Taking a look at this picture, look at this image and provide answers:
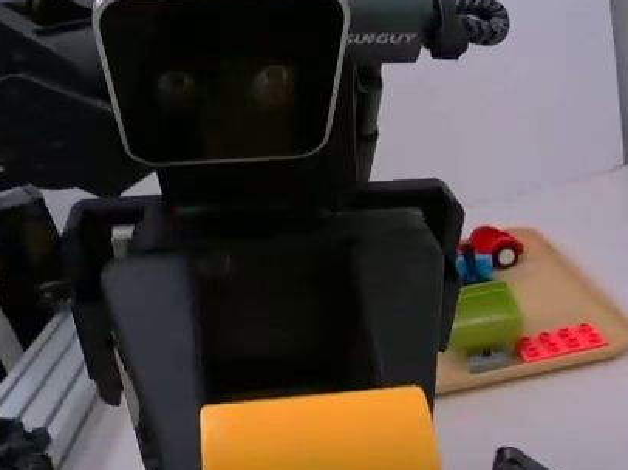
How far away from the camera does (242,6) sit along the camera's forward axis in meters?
0.10

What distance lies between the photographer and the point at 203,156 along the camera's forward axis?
0.13 m

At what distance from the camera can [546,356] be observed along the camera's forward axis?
1.597 feet

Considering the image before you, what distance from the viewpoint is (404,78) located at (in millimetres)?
781

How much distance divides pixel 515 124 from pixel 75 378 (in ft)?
2.04

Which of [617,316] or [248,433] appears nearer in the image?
[248,433]

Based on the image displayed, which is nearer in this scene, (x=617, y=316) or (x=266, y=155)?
(x=266, y=155)

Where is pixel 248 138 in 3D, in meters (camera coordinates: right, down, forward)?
(-0.014, -0.020, 0.126)

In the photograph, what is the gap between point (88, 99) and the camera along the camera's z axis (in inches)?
8.00

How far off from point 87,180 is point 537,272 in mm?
520

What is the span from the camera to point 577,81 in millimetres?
804

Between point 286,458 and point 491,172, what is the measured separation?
0.80 meters

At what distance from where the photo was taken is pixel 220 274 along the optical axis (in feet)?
0.46

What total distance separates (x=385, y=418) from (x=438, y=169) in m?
0.77

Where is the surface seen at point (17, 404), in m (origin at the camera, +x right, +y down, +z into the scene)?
(-0.300, 0.172, 0.587)

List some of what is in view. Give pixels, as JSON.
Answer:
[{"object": "dark grey-green cable plug", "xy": [393, 10]}, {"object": "ribbed black cable", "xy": [483, 20]}]

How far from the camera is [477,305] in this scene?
521 mm

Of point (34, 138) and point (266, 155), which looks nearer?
point (266, 155)
